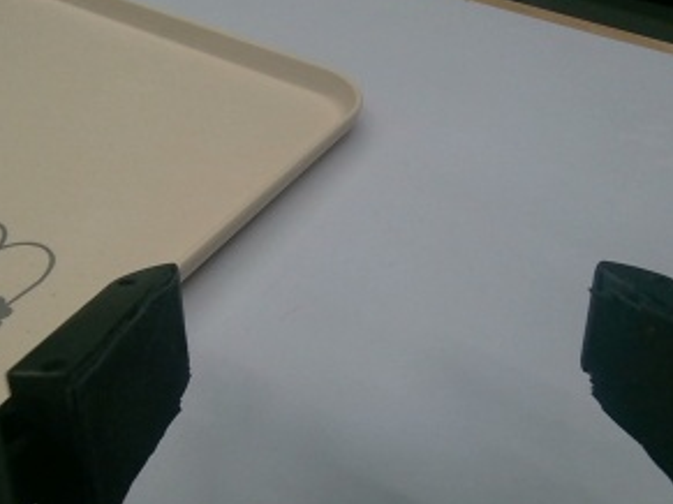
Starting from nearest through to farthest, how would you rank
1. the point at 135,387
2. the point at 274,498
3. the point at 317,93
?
the point at 135,387, the point at 274,498, the point at 317,93

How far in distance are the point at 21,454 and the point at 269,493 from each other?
0.252ft

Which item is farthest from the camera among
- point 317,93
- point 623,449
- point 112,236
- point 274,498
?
point 317,93

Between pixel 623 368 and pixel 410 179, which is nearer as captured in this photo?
pixel 623 368

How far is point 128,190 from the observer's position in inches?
7.83

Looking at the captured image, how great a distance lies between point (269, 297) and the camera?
6.72 inches

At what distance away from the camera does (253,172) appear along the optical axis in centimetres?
21.6

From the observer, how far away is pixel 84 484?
6.4 centimetres

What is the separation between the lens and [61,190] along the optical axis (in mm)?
194

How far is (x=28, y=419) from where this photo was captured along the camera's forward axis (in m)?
0.063

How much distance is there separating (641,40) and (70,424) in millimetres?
542

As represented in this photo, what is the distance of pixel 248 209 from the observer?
0.187 metres

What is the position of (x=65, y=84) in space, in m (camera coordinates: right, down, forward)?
(-0.134, -0.083, 0.249)

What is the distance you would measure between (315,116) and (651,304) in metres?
0.198

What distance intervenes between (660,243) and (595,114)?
113 millimetres

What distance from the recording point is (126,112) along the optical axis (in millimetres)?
238

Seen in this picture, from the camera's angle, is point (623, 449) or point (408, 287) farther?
point (408, 287)

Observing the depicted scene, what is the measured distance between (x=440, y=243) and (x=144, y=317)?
0.464ft

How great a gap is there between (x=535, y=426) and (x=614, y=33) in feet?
1.400

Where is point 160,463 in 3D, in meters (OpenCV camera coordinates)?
(-0.045, 0.054, 0.128)

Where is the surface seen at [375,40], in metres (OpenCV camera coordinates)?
(0.026, -0.141, 0.335)

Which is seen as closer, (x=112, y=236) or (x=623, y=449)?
(x=623, y=449)

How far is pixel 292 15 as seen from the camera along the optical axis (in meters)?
0.351
